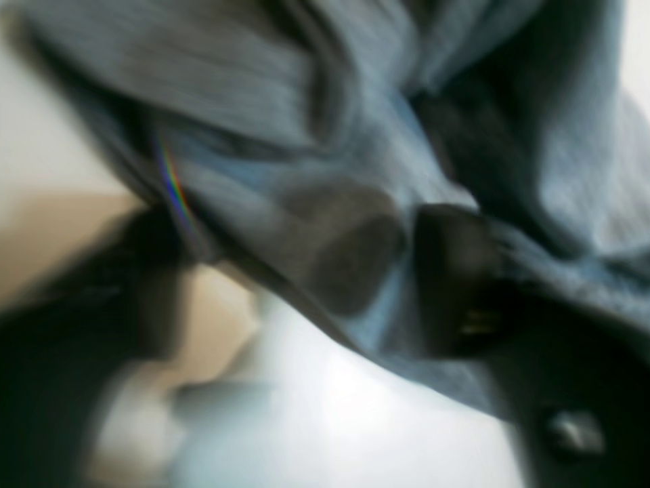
[INFO] viewer distance to point (306, 462): 12.2 cm
[INFO] point (325, 451) distance from viewpoint: 12.6 cm
[INFO] point (319, 316) z distance from camera: 13.1 cm
[INFO] point (80, 24) depth from viewpoint: 10.1 cm
[INFO] farther object (point (117, 22) | point (647, 81)): point (647, 81)
[INFO] lens-to-point (206, 372) distance: 11.3 cm
